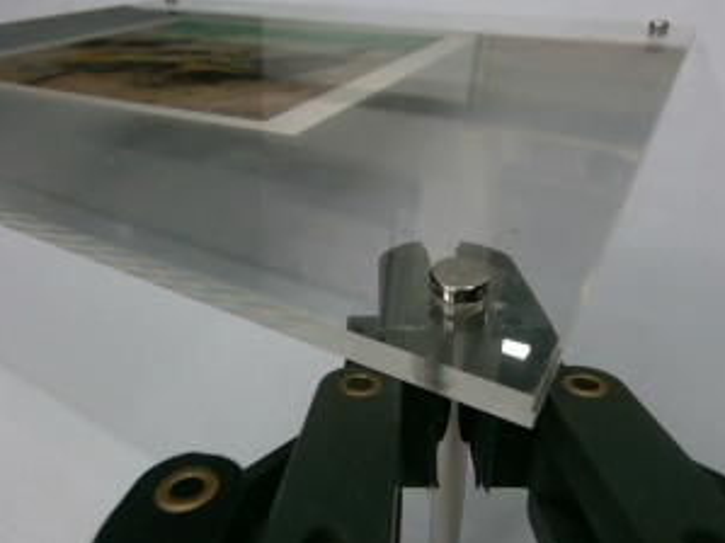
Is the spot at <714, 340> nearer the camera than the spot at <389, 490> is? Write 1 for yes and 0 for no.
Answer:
0
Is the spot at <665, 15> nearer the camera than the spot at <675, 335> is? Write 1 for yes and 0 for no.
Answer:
0
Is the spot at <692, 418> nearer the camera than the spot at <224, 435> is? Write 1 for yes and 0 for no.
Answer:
1
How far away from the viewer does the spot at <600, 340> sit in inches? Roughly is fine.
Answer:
Maybe 5 inches.
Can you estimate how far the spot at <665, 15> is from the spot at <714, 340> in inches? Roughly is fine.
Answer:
That's roughly 7 inches.
